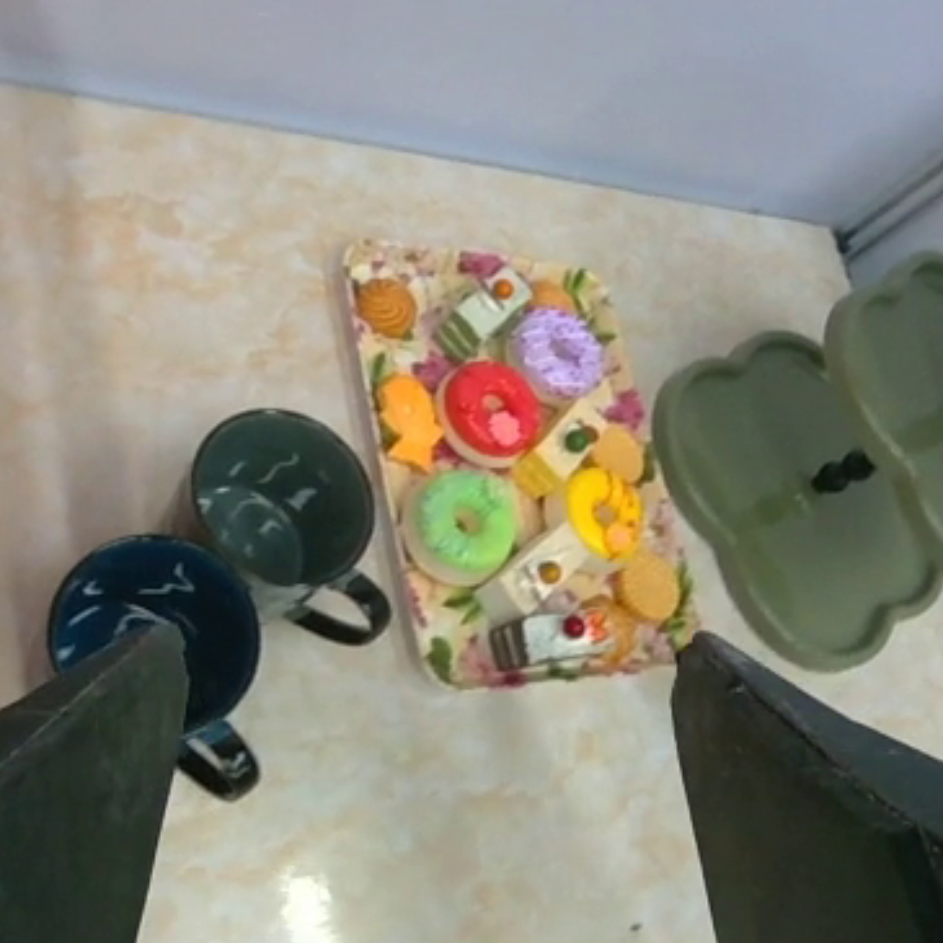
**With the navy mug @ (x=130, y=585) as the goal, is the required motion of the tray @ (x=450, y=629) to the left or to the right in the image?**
left

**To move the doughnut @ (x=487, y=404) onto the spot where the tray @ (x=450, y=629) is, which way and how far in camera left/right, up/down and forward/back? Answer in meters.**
left: 0.02; down: 0.13; back: 0.03

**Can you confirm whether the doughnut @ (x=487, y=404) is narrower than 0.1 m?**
yes

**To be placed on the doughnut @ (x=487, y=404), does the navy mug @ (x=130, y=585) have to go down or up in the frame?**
up

